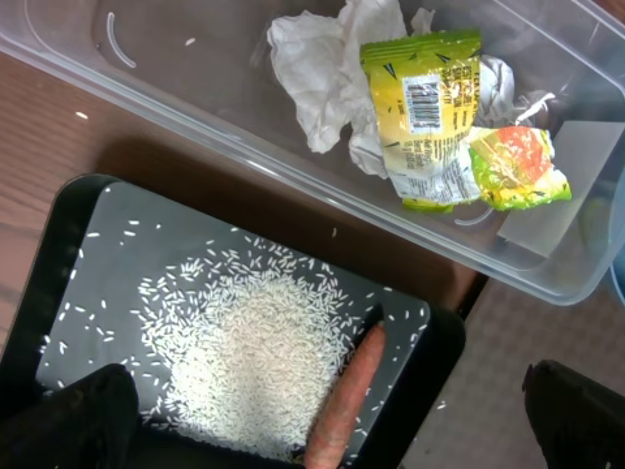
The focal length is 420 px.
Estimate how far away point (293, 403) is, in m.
0.323
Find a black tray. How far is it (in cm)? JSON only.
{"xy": [99, 201], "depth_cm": 26.6}
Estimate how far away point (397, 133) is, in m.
0.231
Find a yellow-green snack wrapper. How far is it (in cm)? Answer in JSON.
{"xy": [421, 69], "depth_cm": 20.3}
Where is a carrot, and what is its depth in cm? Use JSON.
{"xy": [333, 425], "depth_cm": 31.3}
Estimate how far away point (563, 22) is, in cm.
21.0
